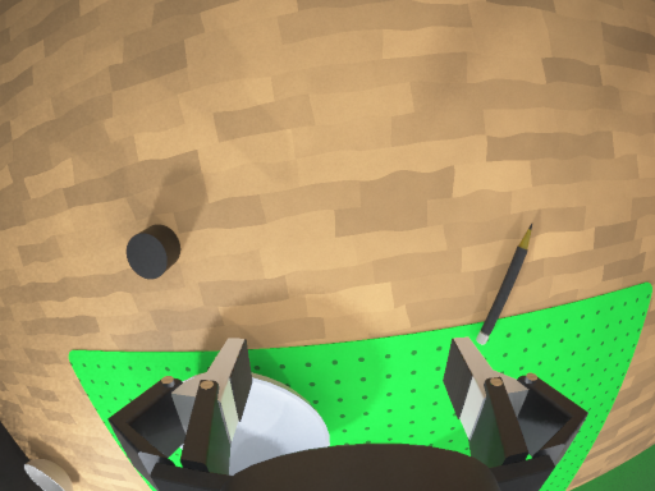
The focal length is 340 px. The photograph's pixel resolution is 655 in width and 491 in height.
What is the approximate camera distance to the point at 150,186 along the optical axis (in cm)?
18.2

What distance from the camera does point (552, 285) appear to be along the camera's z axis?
7.97 inches

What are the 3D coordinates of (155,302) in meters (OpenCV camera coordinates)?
(-0.116, 0.038, 0.206)

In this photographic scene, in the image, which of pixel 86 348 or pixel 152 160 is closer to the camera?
pixel 152 160

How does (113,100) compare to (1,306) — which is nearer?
(113,100)

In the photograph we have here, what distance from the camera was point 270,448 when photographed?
23.8 cm

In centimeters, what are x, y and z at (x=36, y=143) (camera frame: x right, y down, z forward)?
(-20.6, -7.2, 17.1)

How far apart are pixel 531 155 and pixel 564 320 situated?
130 millimetres

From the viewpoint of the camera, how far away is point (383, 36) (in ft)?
0.516

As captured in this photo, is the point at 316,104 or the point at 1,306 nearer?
the point at 316,104

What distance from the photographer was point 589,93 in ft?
0.528

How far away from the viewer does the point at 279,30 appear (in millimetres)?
156

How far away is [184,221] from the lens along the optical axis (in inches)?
7.45

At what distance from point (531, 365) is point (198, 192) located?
0.879ft

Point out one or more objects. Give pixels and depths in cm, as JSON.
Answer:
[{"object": "pen", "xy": [504, 288], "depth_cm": 19.4}, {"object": "cap", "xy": [152, 251], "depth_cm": 17.4}, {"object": "bowl", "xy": [51, 472], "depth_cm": 26.6}]

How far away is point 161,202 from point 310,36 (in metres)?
0.127

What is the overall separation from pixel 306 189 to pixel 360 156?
0.034m

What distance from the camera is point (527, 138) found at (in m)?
0.173
